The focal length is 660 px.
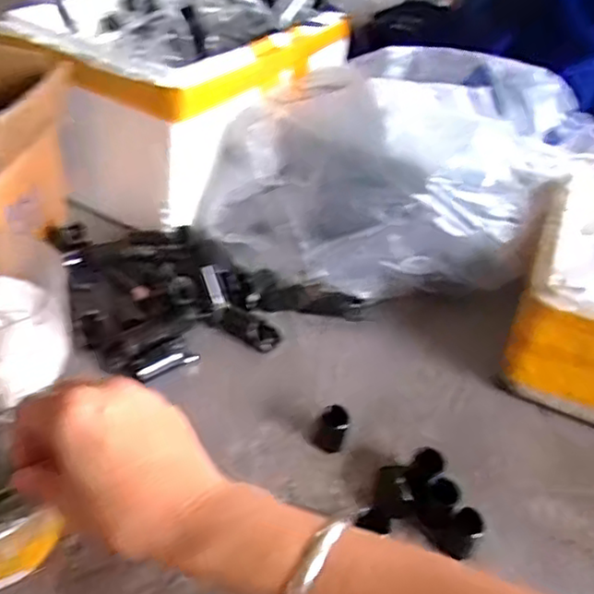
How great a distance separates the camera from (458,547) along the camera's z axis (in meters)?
0.407

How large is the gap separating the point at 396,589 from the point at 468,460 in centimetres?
22.4

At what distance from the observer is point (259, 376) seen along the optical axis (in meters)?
0.525

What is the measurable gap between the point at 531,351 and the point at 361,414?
139mm

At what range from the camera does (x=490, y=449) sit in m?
0.485

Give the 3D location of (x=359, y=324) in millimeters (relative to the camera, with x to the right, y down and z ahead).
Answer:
(55, 24, 577)

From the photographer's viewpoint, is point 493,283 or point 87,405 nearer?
point 87,405

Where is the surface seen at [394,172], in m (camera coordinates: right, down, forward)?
(0.081, -0.103, 0.553)

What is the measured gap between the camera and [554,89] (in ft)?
2.079

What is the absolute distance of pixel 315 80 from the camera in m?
0.664

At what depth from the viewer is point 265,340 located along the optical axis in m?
0.539

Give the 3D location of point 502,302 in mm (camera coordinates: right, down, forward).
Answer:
(183, 5, 586)

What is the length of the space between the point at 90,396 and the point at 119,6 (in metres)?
0.546

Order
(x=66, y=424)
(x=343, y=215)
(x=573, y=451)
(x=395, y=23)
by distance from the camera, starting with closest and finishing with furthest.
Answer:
1. (x=66, y=424)
2. (x=573, y=451)
3. (x=343, y=215)
4. (x=395, y=23)

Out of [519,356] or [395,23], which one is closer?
[519,356]

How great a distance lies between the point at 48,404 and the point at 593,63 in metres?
0.720

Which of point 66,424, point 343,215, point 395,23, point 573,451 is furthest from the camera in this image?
point 395,23

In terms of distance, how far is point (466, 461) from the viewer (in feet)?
1.539

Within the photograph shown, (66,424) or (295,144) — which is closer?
(66,424)

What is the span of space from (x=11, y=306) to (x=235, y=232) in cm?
20.4

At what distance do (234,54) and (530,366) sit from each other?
1.260 ft

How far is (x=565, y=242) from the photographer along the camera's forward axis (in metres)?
0.675

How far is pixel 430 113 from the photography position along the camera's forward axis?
56.7 cm
